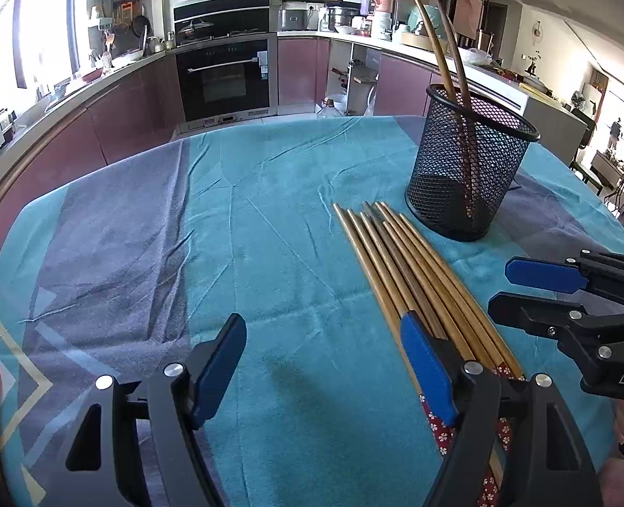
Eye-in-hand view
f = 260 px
| the teal tablecloth seen at 256,227 z-depth | 182 mm. |
| the spot at 191,236 range from camera | 174 mm. |
| range to the spot at 531,266 | 122 mm. |
| the loose chopsticks seen at 411,270 ↔ the spot at 229,348 distance | 116 mm. |
